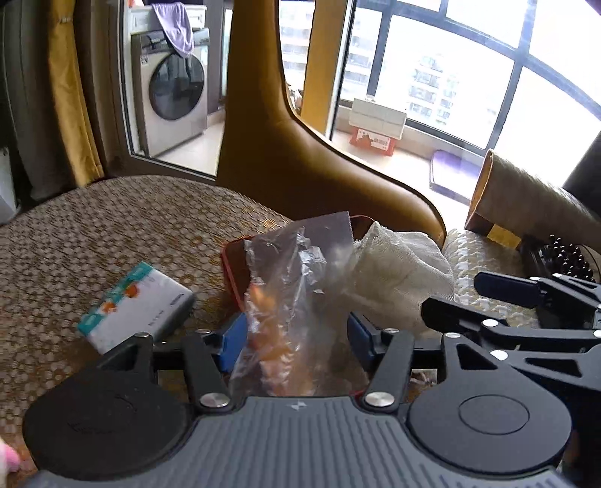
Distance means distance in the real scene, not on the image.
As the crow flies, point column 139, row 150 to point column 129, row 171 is 20 centimetres.
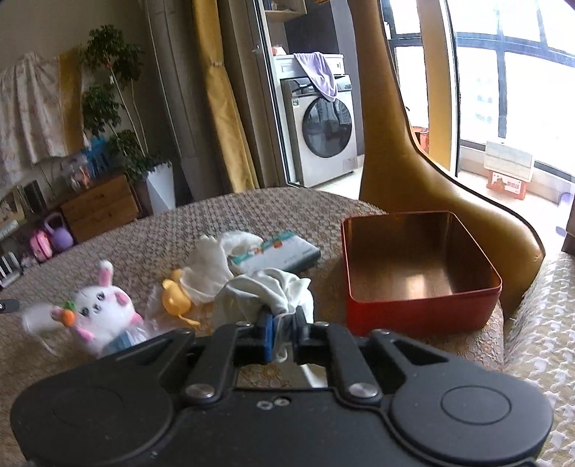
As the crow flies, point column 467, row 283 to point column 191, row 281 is 38 centimetres.
